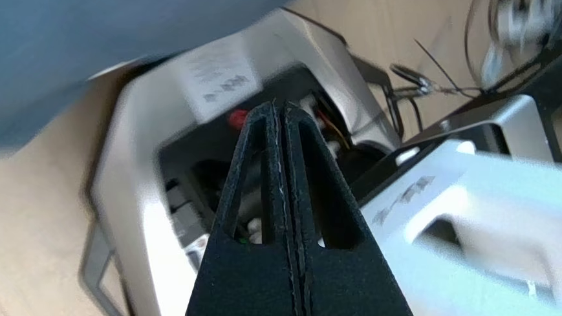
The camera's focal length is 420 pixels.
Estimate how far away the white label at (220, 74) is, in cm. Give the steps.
True size ≈ 11.0 cm
Opposite edges: (185, 93), (250, 60)
Size in pixels = sqrt((250 - 185)^2 + (93 - 60)^2) = 73 px
Depth = focal length * true size / size in pixels = 420 * 11.0 / 73 = 63.3 cm
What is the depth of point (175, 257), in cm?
58.9
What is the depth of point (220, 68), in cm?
60.1
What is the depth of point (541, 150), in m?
0.415
